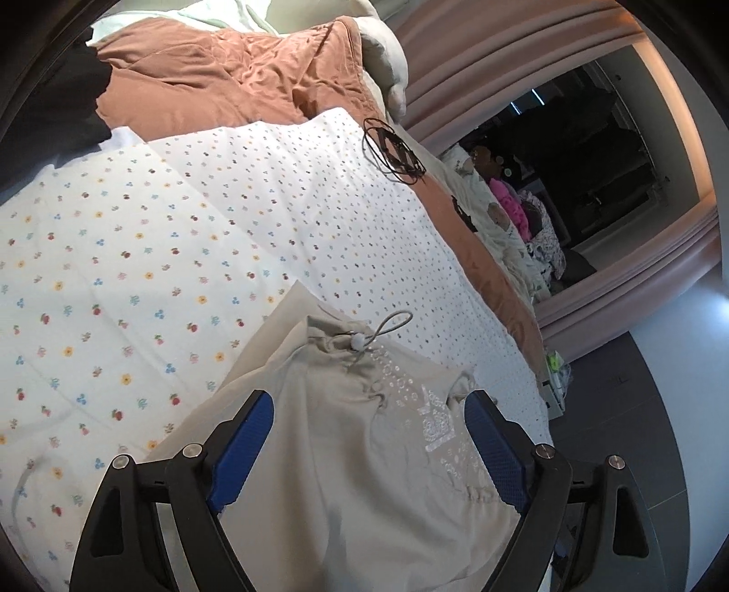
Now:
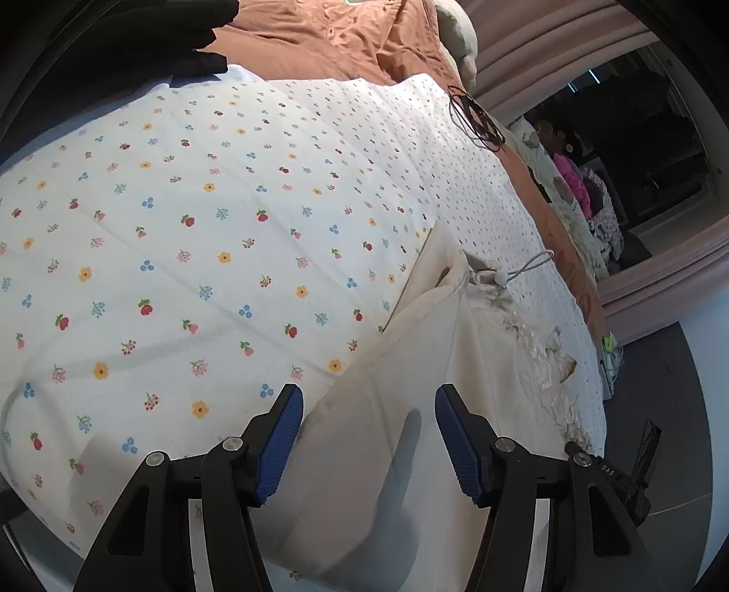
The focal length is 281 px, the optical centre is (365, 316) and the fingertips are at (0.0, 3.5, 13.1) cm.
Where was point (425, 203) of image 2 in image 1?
[290, 260]
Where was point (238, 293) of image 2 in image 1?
[77, 383]
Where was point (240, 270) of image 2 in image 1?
[79, 363]
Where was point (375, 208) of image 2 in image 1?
[213, 281]
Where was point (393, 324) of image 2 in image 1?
[204, 407]
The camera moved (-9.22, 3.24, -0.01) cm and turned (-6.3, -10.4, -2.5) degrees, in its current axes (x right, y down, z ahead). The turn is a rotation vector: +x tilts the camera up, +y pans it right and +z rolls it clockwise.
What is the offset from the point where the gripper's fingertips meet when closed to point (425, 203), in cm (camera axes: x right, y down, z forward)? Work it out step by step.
Same point in image 1: (290, 260)
Lens distortion: too large to triangulate
Depth by eye ≈ 29.7 cm
Right of the camera ≈ 6.8 cm
Down from the camera ≈ -12.9 cm
Offset = (right, down, depth) - fingertips = (6.8, -12.9, 29.7) - (0.0, 3.5, 13.1) = (6.8, -16.4, 16.6) cm
If I closed now, would that point be between the fingertips? no
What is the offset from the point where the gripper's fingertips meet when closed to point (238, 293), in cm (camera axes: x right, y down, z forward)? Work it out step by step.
Same point in image 1: (77, 383)
Lens distortion: too large to triangulate
Depth by eye ≈ 12.8 cm
Right of the camera ≈ -6.3 cm
Down from the camera ≈ -1.2 cm
Offset = (right, down, depth) - fingertips = (-6.3, -1.2, 12.8) - (0.0, 3.5, 13.1) = (-6.3, -4.7, -0.3) cm
If I closed now, would that point be between the fingertips? no
